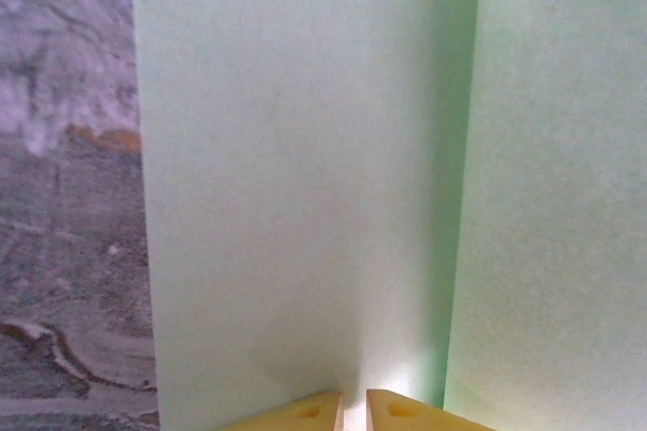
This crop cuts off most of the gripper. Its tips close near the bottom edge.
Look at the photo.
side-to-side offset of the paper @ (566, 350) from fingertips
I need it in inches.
1.6 in to the right
